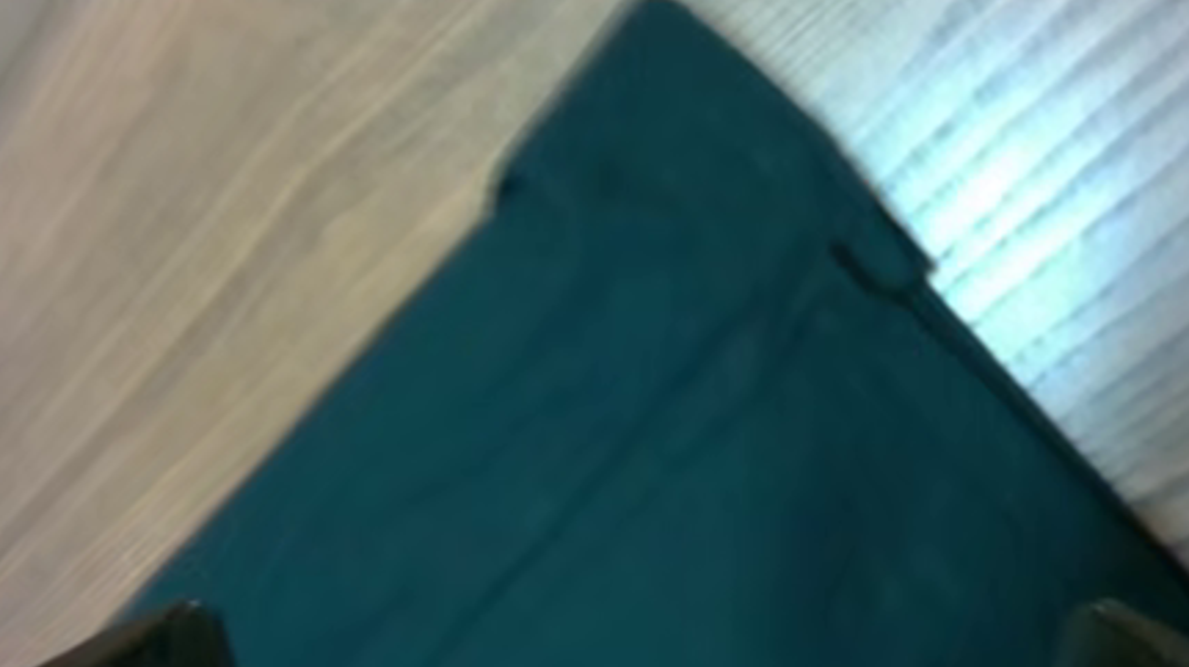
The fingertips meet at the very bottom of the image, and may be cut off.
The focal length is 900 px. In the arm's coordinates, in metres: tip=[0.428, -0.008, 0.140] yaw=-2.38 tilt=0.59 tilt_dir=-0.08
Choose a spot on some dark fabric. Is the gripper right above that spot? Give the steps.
Dark fabric: pixel (657, 555)
Where the gripper would land: (874, 456)
Error right in the image ≈ -0.060 m
Error up in the image ≈ -0.031 m
Image right, in the arm's axes = (cos(yaw), sin(yaw)) = (cos(-2.38), sin(-2.38)) = (-0.724, -0.690)
Image up, in the arm's axes = (-sin(yaw), cos(yaw)) = (0.690, -0.724)
Move = error right × image right + error up × image up = -0.060 × (-0.724, -0.690) + (-0.031) × (0.690, -0.724) = (0.022, 0.064) m
Target = tip + move = (0.428, -0.008) + (0.022, 0.064) = (0.450, 0.056) m
Length of the move = √(0.022² + 0.064²) = 0.068 m
Lined up (within 0.02 m)? 0.068 ≥ 0.02, so no
